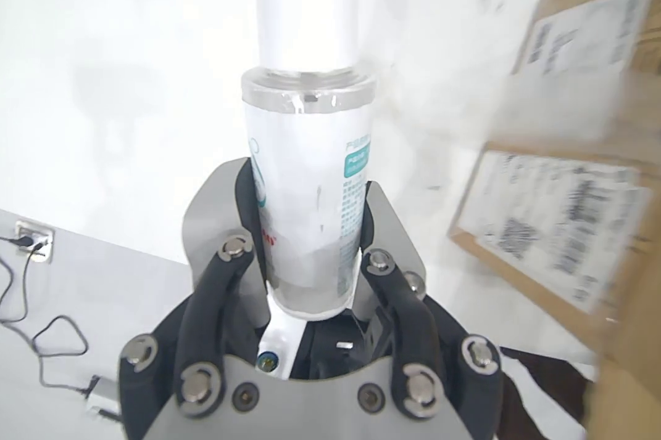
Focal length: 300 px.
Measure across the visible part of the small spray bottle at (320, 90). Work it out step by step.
Physical span ≈ 3.8 cm
Endpoints: (242, 90), (374, 90)
Apparent span = 374 − 242 = 132 px
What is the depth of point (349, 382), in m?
0.06
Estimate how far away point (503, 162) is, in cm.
24.6
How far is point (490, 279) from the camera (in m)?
0.32
